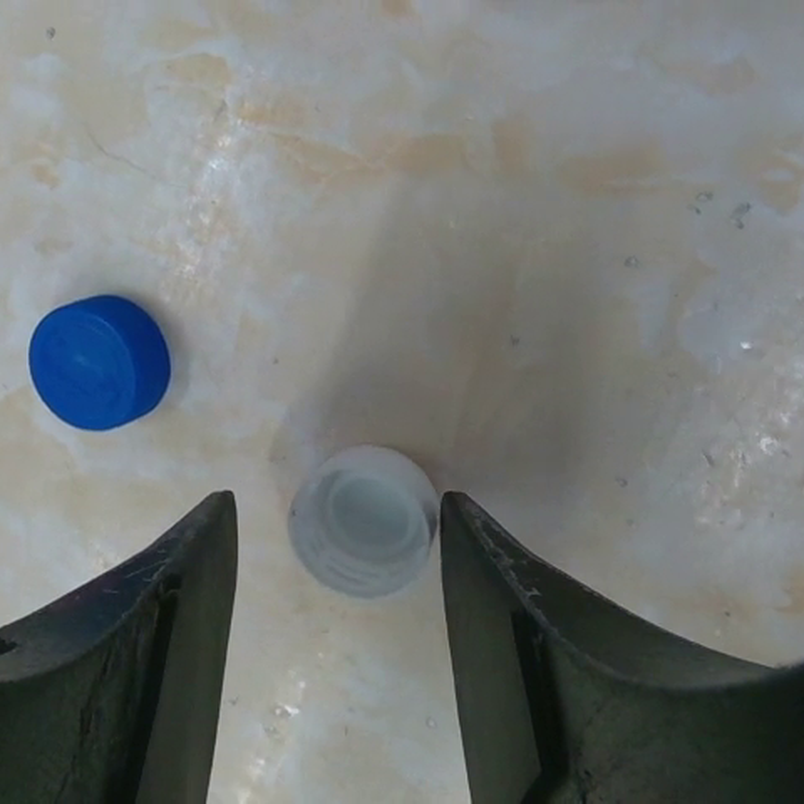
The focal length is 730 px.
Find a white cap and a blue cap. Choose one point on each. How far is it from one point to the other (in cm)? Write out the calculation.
White cap: at (365, 520), depth ≈ 15.1 cm
Blue cap: at (97, 359), depth ≈ 15.9 cm
Gap across the image ≈ 6.8 cm
Depth gap = 15.9 - 15.1 = 0.8 cm
Total distance = √(gap across the image² + depth gap²) = √(6.8² + 0.8²) = 6.8 cm
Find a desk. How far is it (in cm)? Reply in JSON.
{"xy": [736, 201], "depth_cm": 12.6}
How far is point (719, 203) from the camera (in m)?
0.127
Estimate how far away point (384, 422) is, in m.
0.157
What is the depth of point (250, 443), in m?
0.167
